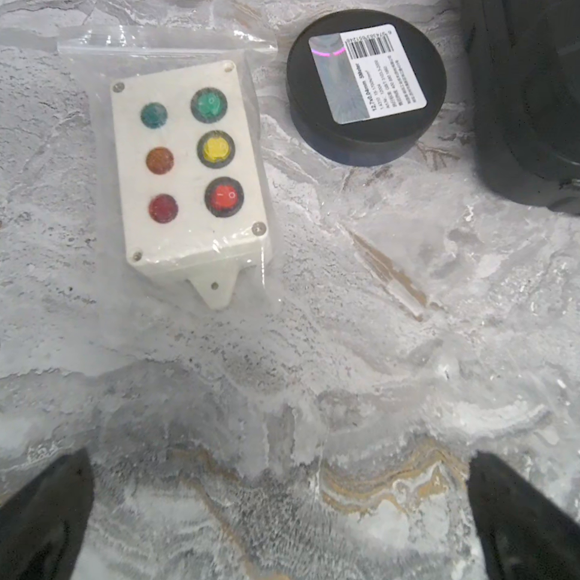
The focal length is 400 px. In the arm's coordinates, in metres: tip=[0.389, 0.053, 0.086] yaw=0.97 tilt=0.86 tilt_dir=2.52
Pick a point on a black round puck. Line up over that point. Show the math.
Black round puck: pixel (366, 95)
Where the gripper would land: (276, 458)
Error right in the image ≈ 0.046 m
Error up in the image ≈ 0.156 m
Image right, in the arm's axes = (cos(yaw), sin(yaw)) = (cos(0.97), sin(0.97)) = (0.565, 0.825)
Image up, in the arm's axes = (-sin(yaw), cos(yaw)) = (-0.825, 0.565)
Move = error right × image right + error up × image up = 0.046 × (0.565, 0.825) + 0.156 × (-0.825, 0.565) = (-0.103, 0.126) m
Target = tip + move = (0.389, 0.053) + (-0.103, 0.126) = (0.286, 0.179) m
Length of the move = √((-0.103)² + 0.126²) = 0.163 m
Lined up to begin with (within 0.02 m)? 0.163 ≥ 0.02, so no
